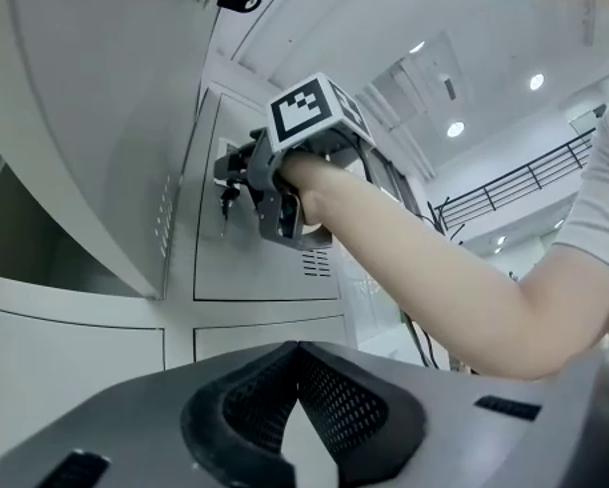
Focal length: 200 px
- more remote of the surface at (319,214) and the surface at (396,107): The surface at (396,107).
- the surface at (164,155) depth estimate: 13.2 centimetres.
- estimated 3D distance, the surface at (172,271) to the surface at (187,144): 18.9 centimetres.
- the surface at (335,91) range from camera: 15.4 centimetres.
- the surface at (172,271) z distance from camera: 19.7 centimetres.
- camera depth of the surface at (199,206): 24.6 centimetres.
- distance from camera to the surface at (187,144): 25.3 centimetres.
